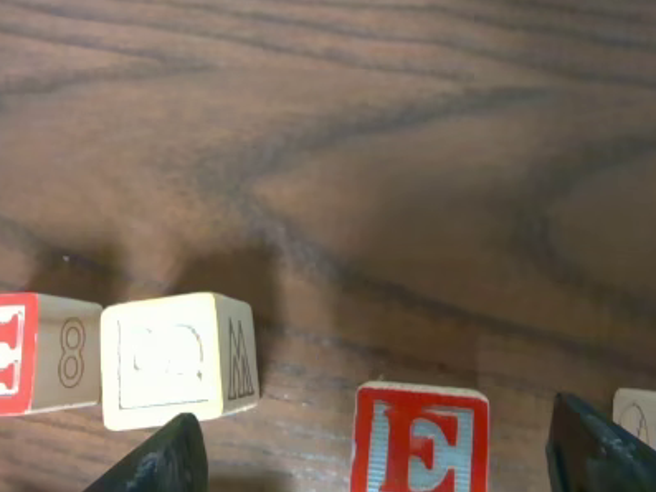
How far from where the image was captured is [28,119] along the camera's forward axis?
0.19 meters

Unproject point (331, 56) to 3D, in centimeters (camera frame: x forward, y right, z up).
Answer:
(17.5, 0.1, 6.1)

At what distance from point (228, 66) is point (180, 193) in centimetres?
4.6

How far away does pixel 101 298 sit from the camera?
17.0 cm

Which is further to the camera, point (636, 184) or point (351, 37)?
point (351, 37)

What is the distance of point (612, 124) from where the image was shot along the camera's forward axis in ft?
0.51

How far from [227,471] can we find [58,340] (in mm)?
58

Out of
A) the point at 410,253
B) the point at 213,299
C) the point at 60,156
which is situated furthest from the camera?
the point at 60,156

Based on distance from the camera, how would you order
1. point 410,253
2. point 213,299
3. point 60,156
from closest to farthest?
point 213,299 < point 410,253 < point 60,156

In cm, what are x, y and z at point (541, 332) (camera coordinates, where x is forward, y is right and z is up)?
(14.6, 6.0, -2.4)

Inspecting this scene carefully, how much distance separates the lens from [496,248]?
153 millimetres

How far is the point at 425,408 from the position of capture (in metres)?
0.12

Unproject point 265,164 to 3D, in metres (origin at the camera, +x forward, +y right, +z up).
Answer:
(0.171, -0.019, 0.026)

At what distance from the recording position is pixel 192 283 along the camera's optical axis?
0.544 feet

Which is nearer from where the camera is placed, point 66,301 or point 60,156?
point 66,301

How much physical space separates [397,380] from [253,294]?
49mm

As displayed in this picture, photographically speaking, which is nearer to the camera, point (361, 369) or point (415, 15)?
point (361, 369)

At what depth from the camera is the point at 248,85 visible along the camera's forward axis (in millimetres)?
178

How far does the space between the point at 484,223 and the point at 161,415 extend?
0.331ft

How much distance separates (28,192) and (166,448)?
0.13 metres

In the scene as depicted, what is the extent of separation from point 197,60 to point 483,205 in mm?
106

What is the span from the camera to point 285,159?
170 millimetres

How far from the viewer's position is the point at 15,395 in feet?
0.44
